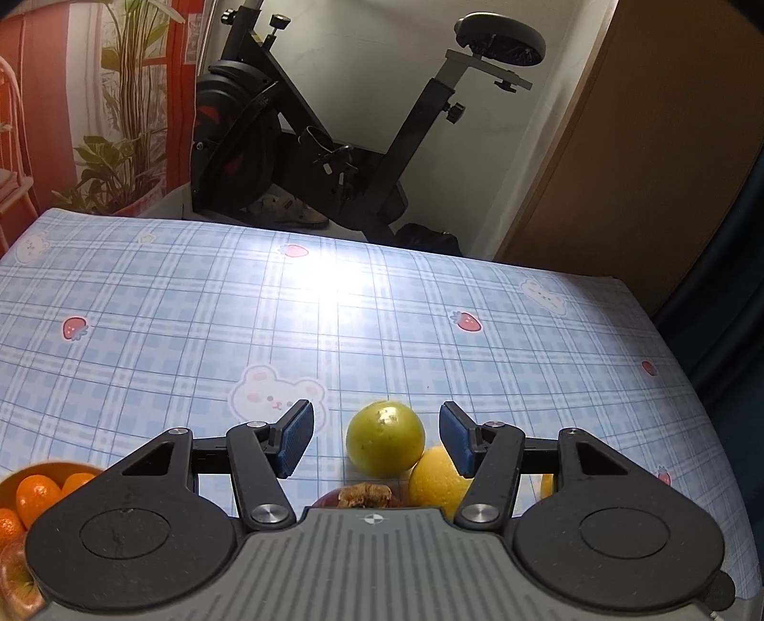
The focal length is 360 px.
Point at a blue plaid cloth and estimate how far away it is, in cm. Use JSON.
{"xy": [238, 306], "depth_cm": 27.7}
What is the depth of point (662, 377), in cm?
35.0
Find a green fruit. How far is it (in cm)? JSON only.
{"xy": [385, 438], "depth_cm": 18.9}
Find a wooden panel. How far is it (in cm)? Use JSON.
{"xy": [644, 144], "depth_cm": 35.6}
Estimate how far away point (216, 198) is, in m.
1.037
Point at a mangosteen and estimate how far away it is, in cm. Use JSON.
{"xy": [363, 497], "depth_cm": 15.0}
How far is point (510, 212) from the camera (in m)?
0.719
